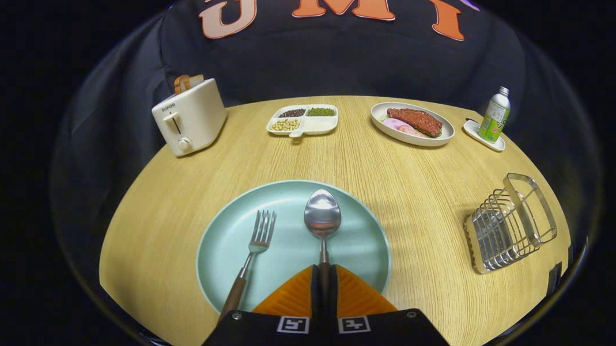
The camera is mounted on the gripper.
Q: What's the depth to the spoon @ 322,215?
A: About 18.3 centimeters.
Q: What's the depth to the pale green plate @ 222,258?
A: About 18.1 centimeters.
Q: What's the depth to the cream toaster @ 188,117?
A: About 32.4 centimeters.
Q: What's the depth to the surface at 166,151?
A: About 44.0 centimeters.
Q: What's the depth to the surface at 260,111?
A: About 54.6 centimeters.
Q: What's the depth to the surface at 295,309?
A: About 7.3 centimeters.
